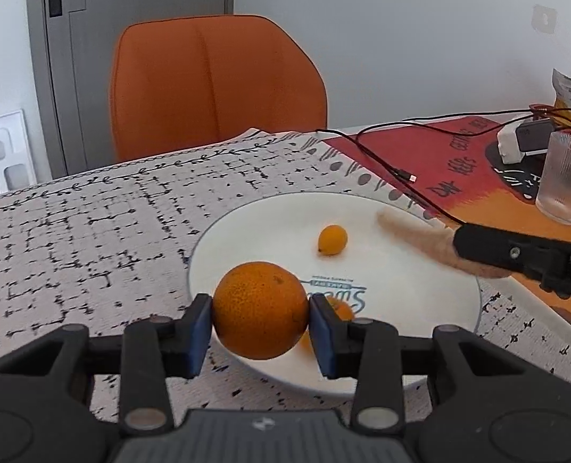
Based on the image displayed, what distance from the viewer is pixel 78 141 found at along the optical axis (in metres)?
1.474

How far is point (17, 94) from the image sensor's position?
122.7 centimetres

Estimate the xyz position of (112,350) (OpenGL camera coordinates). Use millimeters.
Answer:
(-43, -30, -89)

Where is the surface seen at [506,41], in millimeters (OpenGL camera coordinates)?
(480, 395, -677)

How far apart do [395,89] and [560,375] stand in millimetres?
914

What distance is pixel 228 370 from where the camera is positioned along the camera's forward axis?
9.34 inches

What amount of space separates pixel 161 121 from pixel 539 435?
70.7cm

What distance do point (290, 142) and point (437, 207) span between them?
0.737 ft

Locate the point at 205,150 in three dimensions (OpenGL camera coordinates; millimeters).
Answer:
(-105, 105, -503)

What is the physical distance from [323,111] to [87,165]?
3.856 feet

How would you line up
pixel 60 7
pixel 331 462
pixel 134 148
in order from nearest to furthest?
pixel 331 462, pixel 134 148, pixel 60 7

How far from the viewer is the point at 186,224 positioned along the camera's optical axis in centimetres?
35.9

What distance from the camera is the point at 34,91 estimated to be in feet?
4.141

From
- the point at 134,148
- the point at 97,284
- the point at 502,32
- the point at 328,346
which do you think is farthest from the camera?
the point at 502,32

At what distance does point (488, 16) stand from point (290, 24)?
0.774 metres

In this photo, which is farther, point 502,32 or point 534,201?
point 502,32

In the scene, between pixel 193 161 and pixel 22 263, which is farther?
pixel 193 161

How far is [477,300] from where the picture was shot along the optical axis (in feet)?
0.804

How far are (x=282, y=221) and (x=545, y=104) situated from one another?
0.674 m

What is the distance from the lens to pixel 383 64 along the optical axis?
0.999 m

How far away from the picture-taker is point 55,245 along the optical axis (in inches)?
12.44

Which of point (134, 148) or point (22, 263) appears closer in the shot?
point (22, 263)

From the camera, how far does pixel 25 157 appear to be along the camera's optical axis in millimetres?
1342
